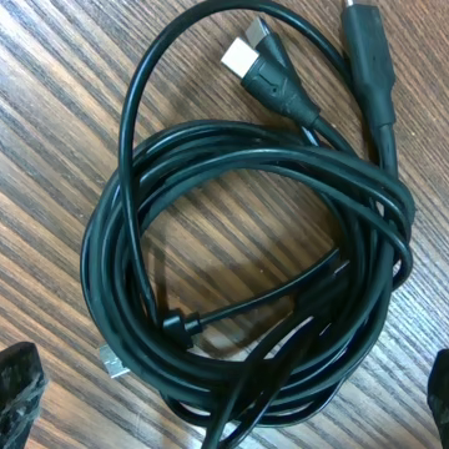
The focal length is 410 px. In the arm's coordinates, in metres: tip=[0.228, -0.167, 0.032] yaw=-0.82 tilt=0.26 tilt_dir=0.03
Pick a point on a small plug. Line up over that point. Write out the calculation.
Small plug: pixel (271, 82)
Spot straight below the gripper: (214, 290)
Gap right in the picture ~ 0.015 m
Gap up in the picture ~ 0.067 m
Picture right, in the arm's axes = (cos(yaw), sin(yaw)) = (cos(-0.82), sin(-0.82)) = (0.682, -0.731)
Picture up, in the arm's axes = (-sin(yaw), cos(yaw)) = (0.731, 0.682)
Move = gap right * picture right + gap up * picture up = 0.015 * (0.682, -0.731) + 0.067 * (0.731, 0.682) = (0.059, 0.035) m
Target = tip + move = (0.228, -0.167) + (0.059, 0.035) = (0.287, -0.132) m
Distance to move = sqrt(0.059**2 + 0.035**2) = 0.069 m
Already lined up (within 0.02 m)? 0.069 >= 0.02, so no
